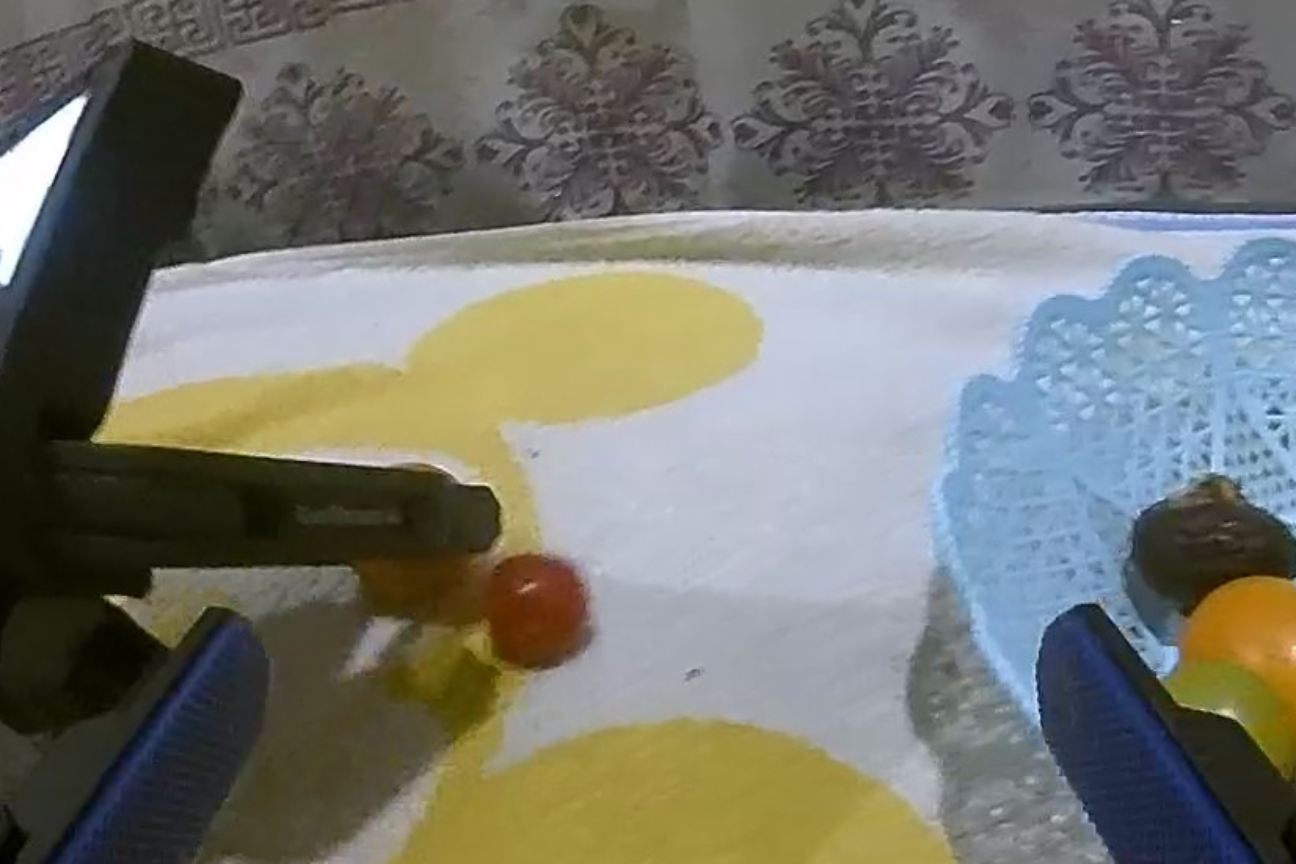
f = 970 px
Input: Looking through the camera, which side of the red tomato located at x=537, y=598 does the dark fruit located at x=1199, y=541 sit on, left or right? Format: JSON
Output: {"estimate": "right"}
Input: If I crop a thin strip at a time from the right side, which of the red tomato located at x=537, y=598 or the dark fruit located at x=1199, y=541 stays in the picture longer? Format: JSON
Output: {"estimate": "the red tomato"}
